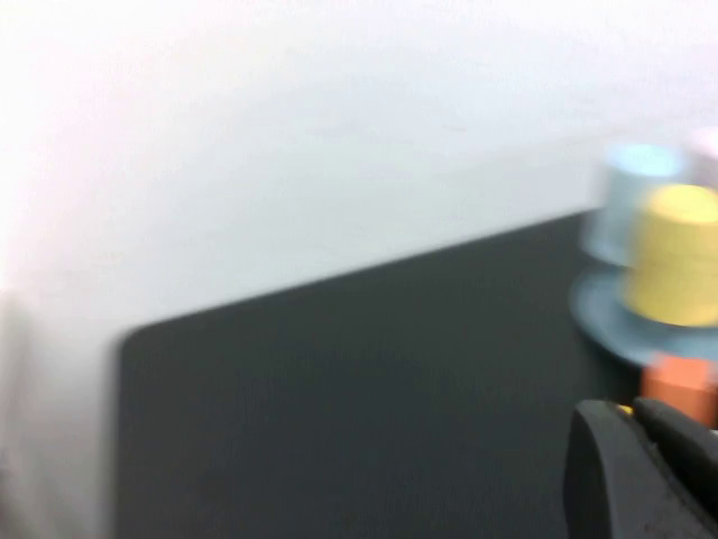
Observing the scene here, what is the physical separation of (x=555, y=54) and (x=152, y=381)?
1.595 ft

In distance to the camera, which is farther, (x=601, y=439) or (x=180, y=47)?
(x=180, y=47)

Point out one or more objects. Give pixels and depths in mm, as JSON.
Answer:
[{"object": "orange block", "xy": [679, 387], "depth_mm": 505}, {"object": "black matte tabletop", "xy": [338, 393], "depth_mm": 556}, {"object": "yellow tapered cup", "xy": [673, 253], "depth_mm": 515}, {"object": "round light-blue plastic cup stand", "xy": [600, 320], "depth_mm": 611}, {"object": "white wall", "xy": [282, 135], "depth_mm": 592}]

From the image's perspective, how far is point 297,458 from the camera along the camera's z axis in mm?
500

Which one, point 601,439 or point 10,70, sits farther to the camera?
point 10,70

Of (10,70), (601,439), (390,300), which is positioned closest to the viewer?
(601,439)

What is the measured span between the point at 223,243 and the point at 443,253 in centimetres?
23.5

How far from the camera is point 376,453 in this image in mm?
502

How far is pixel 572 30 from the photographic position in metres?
0.67

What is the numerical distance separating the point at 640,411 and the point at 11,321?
58.9 cm

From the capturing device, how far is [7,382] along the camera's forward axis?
2.032ft

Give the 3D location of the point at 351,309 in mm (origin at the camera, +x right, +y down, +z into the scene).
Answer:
(-9, 32, 647)

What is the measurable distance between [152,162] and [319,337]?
8.13 inches

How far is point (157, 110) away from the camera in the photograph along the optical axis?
0.55 metres

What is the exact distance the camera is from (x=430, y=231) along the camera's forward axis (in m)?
0.70

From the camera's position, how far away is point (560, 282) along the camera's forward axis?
0.67 metres

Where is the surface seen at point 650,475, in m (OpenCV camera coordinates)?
(0.037, 0.026, 0.088)

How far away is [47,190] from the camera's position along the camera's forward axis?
0.55m
